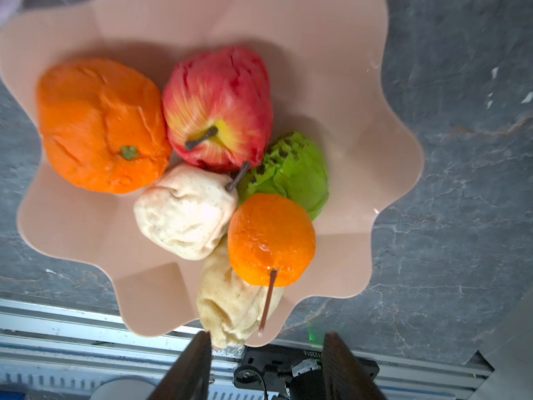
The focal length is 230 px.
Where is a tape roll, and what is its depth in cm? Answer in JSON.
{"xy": [121, 393], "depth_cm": 27.8}
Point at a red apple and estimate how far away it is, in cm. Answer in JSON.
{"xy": [216, 96], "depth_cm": 11.6}
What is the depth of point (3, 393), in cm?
26.7
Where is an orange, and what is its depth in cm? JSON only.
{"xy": [272, 232], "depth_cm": 12.2}
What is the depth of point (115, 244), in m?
0.184
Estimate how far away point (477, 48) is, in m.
0.196
